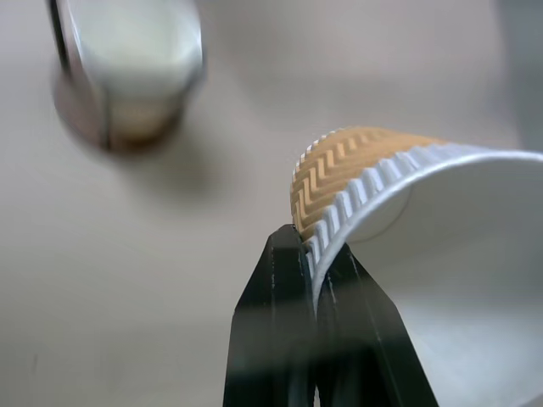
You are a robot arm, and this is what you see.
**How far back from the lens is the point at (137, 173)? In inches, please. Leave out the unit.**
11.7

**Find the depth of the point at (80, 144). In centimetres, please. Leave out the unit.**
27.8

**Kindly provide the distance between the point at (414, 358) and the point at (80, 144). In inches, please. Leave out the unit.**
11.7

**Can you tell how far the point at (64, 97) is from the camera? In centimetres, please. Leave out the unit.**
27.6

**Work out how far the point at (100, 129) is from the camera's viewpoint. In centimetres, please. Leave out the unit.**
28.5

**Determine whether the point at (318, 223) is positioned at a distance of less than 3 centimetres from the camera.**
No.

